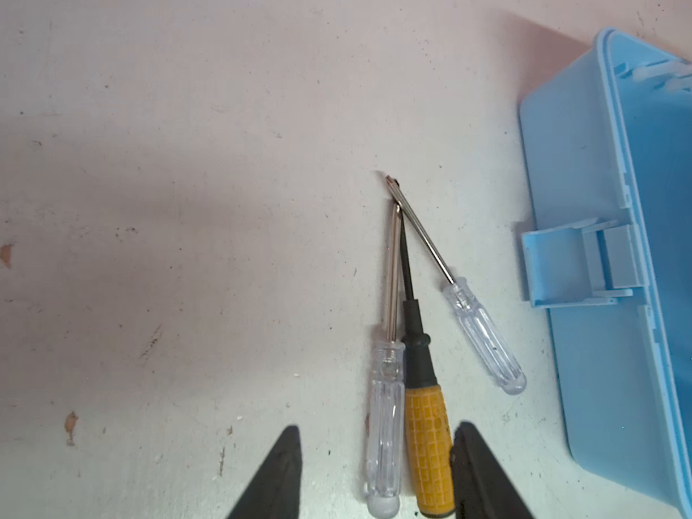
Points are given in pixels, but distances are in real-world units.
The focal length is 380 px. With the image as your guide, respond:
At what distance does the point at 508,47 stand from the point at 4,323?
13.15 inches

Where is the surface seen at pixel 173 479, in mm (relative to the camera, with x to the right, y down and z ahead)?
(-68, 81, 163)

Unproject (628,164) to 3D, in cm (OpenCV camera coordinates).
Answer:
(15.9, -5.0, 19.9)

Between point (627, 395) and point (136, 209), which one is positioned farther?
point (627, 395)

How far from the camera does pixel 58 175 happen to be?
0.522 feet

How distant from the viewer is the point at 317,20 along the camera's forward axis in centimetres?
21.5

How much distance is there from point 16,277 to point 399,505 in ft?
0.595

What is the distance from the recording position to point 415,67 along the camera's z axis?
0.240 metres

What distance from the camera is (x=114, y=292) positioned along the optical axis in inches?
6.38

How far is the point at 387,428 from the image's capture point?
194mm

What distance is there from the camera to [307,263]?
19.5 cm

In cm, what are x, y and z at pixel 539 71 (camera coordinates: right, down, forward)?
(16.0, -14.5, 29.3)

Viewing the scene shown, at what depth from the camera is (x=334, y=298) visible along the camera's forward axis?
198 millimetres

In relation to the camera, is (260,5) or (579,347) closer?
(260,5)

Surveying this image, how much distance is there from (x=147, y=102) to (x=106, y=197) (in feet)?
0.145

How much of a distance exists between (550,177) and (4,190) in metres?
0.286

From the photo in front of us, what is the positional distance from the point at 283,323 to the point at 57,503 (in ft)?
0.317

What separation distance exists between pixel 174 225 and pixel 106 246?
0.086ft

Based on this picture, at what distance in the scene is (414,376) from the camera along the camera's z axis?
19.6 cm

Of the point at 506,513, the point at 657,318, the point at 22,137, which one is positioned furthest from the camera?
the point at 657,318

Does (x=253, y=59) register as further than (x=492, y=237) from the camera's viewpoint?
No

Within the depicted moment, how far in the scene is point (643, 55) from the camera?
23.6 centimetres

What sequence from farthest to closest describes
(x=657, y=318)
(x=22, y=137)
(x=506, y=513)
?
(x=657, y=318), (x=22, y=137), (x=506, y=513)
